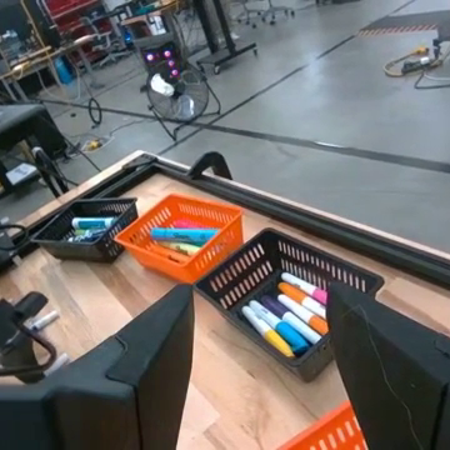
If the robot moves its gripper to the left, does the gripper head toward the purple marker at [271, 304]? Yes or no? Answer: No.
What displacement of the black basket at [243, 280], in camera-frame left/right, up/down and forward/back, would make it coincide with the purple marker at [271, 304]? A rough figure will do. Answer: 3 centimeters to the right, then 2 centimeters down, then 3 centimeters back.
